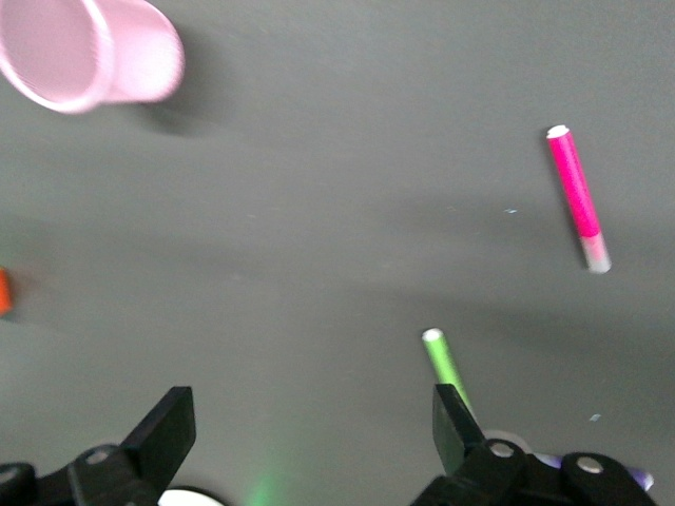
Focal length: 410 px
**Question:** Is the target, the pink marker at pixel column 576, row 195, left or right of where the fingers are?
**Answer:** right

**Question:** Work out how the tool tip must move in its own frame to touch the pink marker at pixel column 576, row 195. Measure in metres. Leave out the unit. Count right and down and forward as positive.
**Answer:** [0.204, -0.098, 0.179]

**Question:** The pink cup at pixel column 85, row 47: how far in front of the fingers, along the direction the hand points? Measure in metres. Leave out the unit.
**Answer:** 0.204

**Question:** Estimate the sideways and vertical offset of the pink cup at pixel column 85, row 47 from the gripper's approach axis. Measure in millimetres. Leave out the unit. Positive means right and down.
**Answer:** [-209, -226]

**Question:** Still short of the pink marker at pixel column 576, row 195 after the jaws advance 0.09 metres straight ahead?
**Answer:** yes

